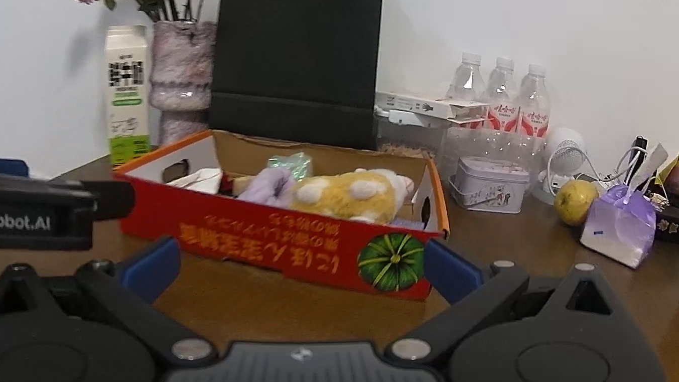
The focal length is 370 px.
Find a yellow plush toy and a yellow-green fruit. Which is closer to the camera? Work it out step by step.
Yellow plush toy: pixel (347, 192), depth ~ 33.5 cm
Yellow-green fruit: pixel (575, 202), depth ~ 42.6 cm
Compare the depths: 33.5 < 42.6
Closer: yellow plush toy
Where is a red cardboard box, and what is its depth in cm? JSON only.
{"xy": [282, 242], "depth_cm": 31.8}
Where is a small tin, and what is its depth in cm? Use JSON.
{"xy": [490, 184], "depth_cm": 49.2}
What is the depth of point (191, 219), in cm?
33.7
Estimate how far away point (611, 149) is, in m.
0.548
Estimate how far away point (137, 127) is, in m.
0.586
